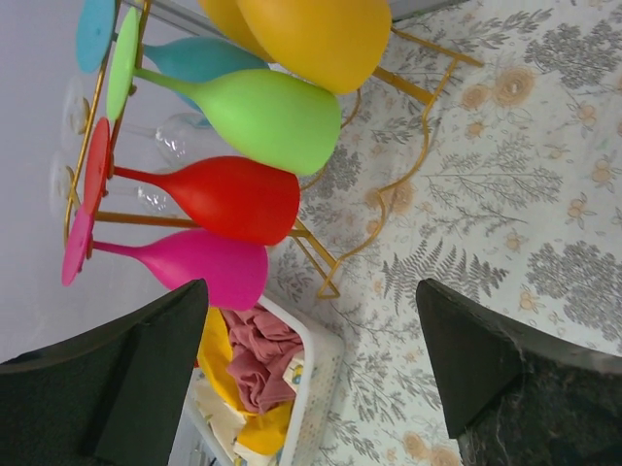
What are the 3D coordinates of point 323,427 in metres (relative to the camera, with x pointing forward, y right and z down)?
(0.542, 0.012, 0.273)

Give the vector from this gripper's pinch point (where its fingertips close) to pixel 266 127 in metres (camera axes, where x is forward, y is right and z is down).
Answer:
(0.150, -0.037, -0.105)

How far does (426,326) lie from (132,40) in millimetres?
232

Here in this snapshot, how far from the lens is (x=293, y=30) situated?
0.266m

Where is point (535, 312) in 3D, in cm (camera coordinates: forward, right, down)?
(36.0, 21.1, 7.1)

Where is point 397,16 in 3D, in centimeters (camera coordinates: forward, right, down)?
(51.3, 11.4, -30.0)

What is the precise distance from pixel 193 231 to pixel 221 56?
0.561ft

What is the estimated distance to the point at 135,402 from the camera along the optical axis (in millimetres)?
89

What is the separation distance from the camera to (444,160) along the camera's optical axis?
17.50 inches

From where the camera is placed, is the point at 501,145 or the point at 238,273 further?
the point at 501,145

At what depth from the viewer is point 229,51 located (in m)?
0.371

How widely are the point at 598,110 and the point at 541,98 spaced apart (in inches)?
2.03

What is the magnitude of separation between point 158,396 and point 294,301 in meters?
0.526

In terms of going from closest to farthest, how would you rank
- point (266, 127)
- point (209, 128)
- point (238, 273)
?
point (266, 127) → point (238, 273) → point (209, 128)

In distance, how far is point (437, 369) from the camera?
0.125 metres

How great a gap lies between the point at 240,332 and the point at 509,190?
1.251 feet

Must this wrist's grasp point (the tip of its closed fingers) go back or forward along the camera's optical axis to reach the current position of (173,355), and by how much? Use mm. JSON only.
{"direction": "back", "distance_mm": 37}

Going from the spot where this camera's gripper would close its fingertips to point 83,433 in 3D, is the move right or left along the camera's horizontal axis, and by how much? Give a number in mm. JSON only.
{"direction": "left", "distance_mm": 42}

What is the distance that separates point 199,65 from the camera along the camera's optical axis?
1.177 ft

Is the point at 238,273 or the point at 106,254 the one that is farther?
the point at 106,254

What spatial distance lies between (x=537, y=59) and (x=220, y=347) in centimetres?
55.3

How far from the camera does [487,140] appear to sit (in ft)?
1.338

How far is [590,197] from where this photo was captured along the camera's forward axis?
33.5 cm

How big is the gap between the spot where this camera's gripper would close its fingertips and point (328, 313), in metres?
0.428

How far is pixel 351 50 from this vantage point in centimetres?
28.3

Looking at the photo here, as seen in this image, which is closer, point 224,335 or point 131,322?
point 131,322

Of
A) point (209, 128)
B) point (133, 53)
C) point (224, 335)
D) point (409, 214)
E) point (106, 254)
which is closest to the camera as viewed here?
point (133, 53)
